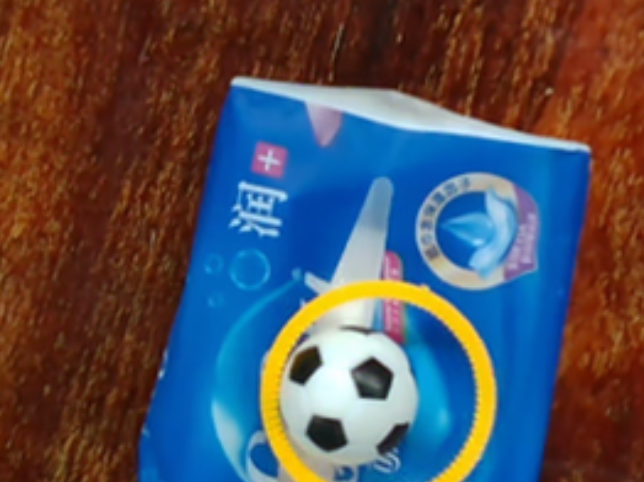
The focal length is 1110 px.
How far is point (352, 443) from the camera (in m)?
0.271
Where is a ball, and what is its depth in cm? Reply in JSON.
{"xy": [347, 389], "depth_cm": 26.8}
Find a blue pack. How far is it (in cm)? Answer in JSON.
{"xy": [365, 180], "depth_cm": 28.4}
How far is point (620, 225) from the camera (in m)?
0.321
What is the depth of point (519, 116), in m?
0.323
